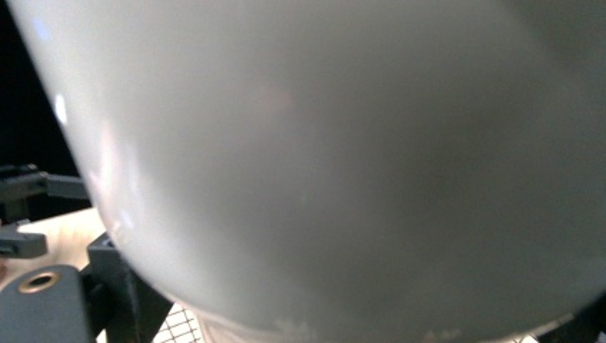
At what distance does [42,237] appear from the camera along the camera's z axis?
270mm

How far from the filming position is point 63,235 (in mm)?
399

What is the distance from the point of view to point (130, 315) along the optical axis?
0.068m

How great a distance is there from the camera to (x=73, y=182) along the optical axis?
0.349 meters

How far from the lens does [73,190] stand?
352mm

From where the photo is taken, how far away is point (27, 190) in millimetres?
332
